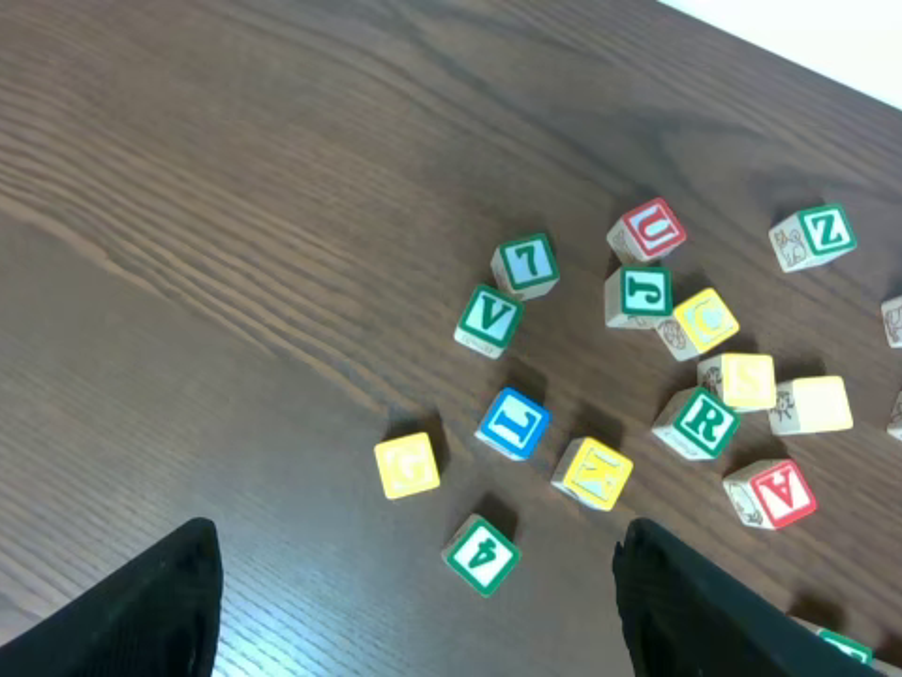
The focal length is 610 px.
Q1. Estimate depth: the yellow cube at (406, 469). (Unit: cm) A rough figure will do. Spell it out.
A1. Thirty-three centimetres

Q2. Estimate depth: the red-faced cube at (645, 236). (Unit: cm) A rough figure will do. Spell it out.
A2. Thirty-six centimetres

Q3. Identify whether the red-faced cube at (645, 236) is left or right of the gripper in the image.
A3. Right

